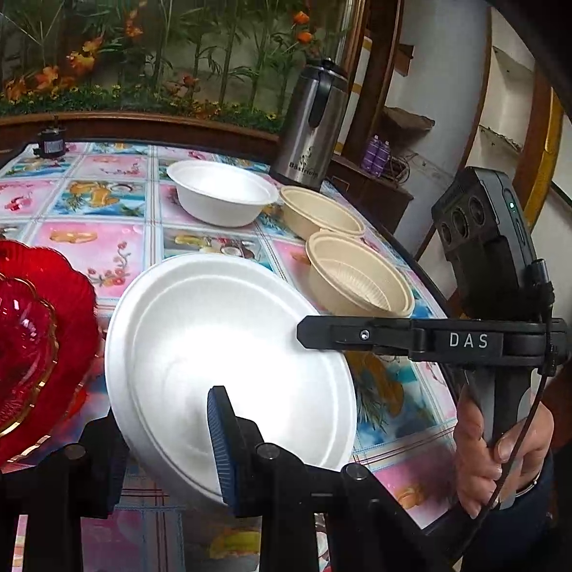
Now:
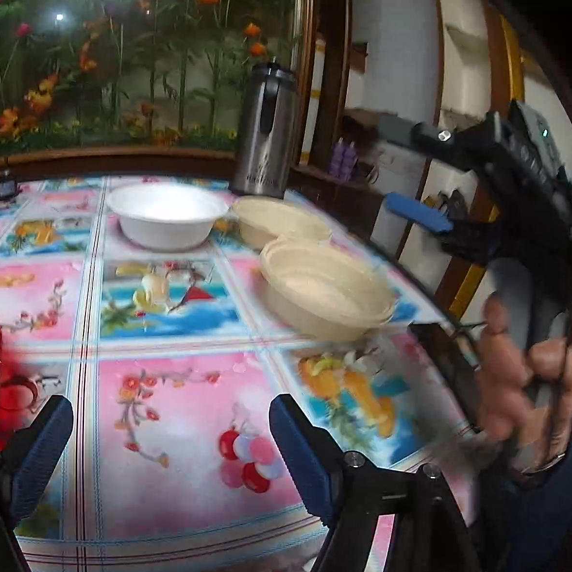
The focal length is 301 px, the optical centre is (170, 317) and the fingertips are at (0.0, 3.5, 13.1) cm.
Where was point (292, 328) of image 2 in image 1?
[326, 310]
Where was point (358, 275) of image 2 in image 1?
[385, 272]
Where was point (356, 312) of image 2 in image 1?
[382, 305]
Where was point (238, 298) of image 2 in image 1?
[282, 277]
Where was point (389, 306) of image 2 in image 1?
[409, 305]
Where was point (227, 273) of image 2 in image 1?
[272, 254]
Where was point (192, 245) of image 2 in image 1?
[242, 224]
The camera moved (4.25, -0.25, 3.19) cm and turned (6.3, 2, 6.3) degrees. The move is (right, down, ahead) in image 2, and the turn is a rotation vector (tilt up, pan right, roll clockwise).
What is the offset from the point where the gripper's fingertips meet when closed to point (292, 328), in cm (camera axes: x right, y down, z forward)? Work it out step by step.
Same point in image 1: (326, 310)
Lens distortion: too large to triangulate
Depth ≈ 26.1 cm
Right of the camera ≈ 11.2 cm
Down from the camera ≈ 1.0 cm
Offset = (right, down, depth) - fingertips = (11.2, 1.0, 26.1) - (0.0, 3.5, 13.1) = (11.2, -2.5, 13.0) cm
Between the fingers? no
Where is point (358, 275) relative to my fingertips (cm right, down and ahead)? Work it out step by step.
Same point in image 1: (385, 272)
Lens distortion: too large to triangulate
Depth ≈ 28.1 cm
Right of the camera ≈ 20.6 cm
Down from the camera ≈ -4.6 cm
Offset = (right, down, depth) - fingertips = (20.6, -4.6, 28.1) - (0.0, 3.5, 13.1) = (20.6, -8.1, 15.0) cm
Between the fingers? no
